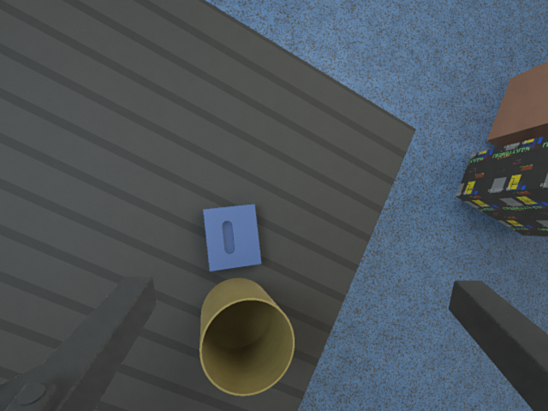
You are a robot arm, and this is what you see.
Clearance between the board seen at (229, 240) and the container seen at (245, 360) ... 0.016m
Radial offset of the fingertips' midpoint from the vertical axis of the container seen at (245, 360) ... 0.094m
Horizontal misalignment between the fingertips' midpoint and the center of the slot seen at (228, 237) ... 0.007m
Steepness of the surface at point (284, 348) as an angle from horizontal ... 90 degrees
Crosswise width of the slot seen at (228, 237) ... 0.013m
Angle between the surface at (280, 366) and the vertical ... 1 degree
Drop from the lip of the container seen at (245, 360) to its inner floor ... 0.108m
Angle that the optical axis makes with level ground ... 77 degrees
